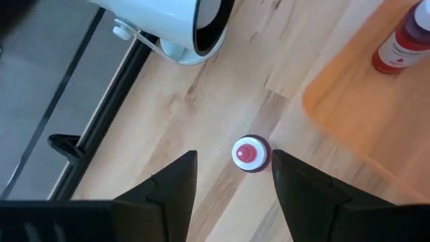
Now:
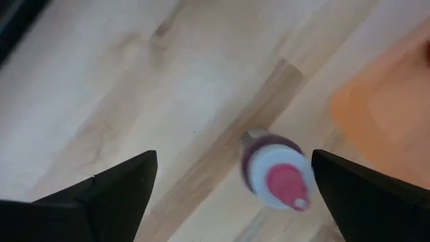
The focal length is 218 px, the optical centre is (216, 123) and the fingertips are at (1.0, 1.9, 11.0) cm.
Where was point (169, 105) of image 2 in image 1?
[201, 134]
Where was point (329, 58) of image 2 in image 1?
[301, 83]
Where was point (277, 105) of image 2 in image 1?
[271, 123]
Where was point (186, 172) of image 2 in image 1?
[217, 179]
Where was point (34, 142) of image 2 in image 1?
[125, 172]
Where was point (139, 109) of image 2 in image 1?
[183, 140]
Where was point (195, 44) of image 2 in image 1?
[212, 93]
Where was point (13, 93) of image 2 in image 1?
[112, 145]
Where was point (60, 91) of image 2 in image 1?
[137, 138]
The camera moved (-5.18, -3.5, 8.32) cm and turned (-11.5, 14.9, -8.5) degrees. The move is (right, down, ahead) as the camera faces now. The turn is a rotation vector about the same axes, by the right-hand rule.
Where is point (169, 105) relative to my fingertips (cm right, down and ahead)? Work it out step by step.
In image 1: (201, 134)
Lens distortion: small
Without the rotation = (201, 134) rotated by (11.5, -14.9, 8.5) degrees = (143, 82)
Shift in x = 143 - 169 = -26 px
Pixels from centre = 143 - 216 = -73 px
Depth = (focal length · move right - pixels from centre · move ahead) / shift = (218 · (-5.18) - (-73) · 8.32) / (-26) = (-1129.24 - (-607.36)) / (-26) = -521.88 / (-26) = 20.1 cm
Right of the camera = (x - centre x) · depth / focal length = (169 - 216) · 20.1 / 218 = -4.3 cm
Down from the camera = (y - centre y) · depth / focal length = (105 - 123) · 20.1 / 218 = -1.7 cm
Offset = (right, down, depth) - fingertips = (-4.3, -1.7, 20.1) - (1.0, 1.9, 11.0) = (-5.3, -3.6, 9.1) cm
Between the fingers? no
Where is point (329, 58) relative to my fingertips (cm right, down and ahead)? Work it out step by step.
In image 1: (301, 83)
Lens distortion: small
Without the rotation = (301, 83) rotated by (11.5, -14.9, 8.5) degrees = (251, 49)
Shift in x = 251 - 329 = -78 px
Pixels from centre = 251 - 216 = 35 px
Depth = (focal length · move right - pixels from centre · move ahead) / shift = (218 · (-5.18) - 35 · 8.32) / (-78) = (-1129.24 - 291.2) / (-78) = -1420.44 / (-78) = 18.2 cm
Right of the camera = (x - centre x) · depth / focal length = (329 - 216) · 18.2 / 218 = 9.4 cm
Down from the camera = (y - centre y) · depth / focal length = (58 - 123) · 18.2 / 218 = -5.4 cm
Offset = (right, down, depth) - fingertips = (9.4, -5.4, 18.2) - (1.0, 1.9, 11.0) = (8.4, -7.3, 7.2) cm
Between the fingers? no
